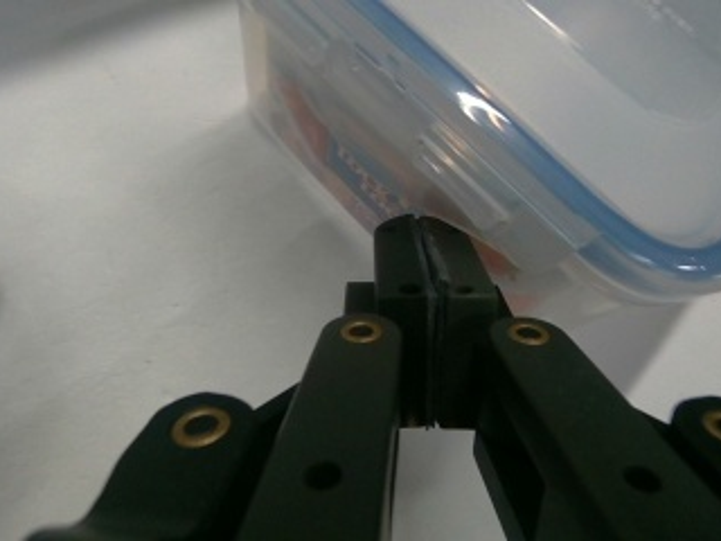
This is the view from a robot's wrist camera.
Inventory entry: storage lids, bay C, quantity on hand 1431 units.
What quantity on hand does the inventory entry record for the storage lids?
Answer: The entry records a quantity of 1431 units.
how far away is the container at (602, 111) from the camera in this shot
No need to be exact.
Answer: Roughly 17cm from the viewpoint.
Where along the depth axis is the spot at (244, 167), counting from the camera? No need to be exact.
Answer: Roughly 14cm.
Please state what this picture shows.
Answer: The picture shows a black robotic gripper positioned against a transparent plastic container with a blue seal on a white surface.
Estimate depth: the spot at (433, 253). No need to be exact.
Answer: The spot at (433, 253) sits about 9cm away.
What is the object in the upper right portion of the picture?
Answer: A clear plastic storage container
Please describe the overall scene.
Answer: A black gripper with brass-coloured joints extends from the bottom of the view, with its fingers closed together. Beyond its tips, a transparent container with a blue rim rests at an angle on a plain, pale surface. Soft shadows fall across the surface.
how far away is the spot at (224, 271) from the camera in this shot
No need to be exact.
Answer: The depth is 13cm.
